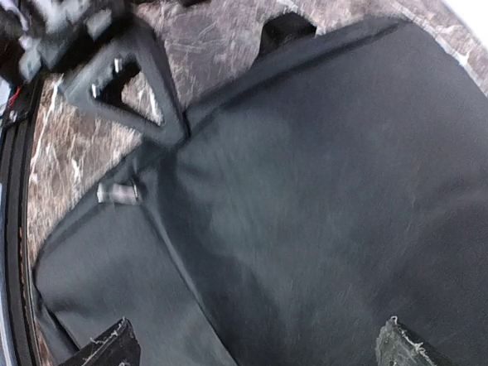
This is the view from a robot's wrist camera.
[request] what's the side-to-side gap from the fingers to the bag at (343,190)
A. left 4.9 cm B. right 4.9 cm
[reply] B
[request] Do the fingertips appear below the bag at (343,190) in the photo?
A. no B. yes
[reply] B
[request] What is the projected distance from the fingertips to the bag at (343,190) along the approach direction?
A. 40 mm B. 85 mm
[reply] B
